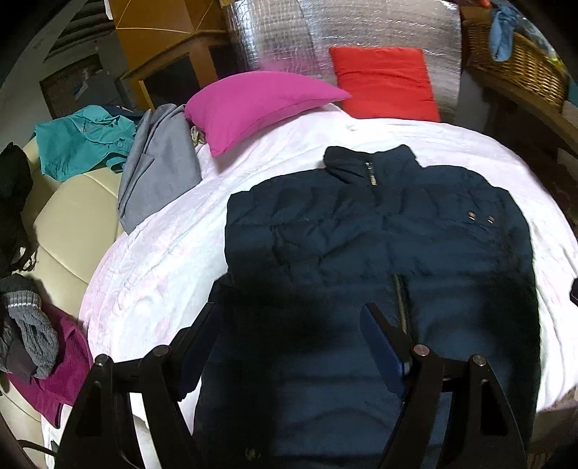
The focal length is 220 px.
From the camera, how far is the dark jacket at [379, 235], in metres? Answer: 0.246 m
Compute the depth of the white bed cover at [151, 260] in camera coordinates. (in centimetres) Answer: 38.9 cm
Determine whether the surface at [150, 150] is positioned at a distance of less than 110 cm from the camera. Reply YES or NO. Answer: YES
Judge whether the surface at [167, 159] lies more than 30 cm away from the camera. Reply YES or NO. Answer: YES
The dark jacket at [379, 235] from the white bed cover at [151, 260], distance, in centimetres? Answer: 41.2 cm
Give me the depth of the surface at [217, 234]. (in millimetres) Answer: 384 mm
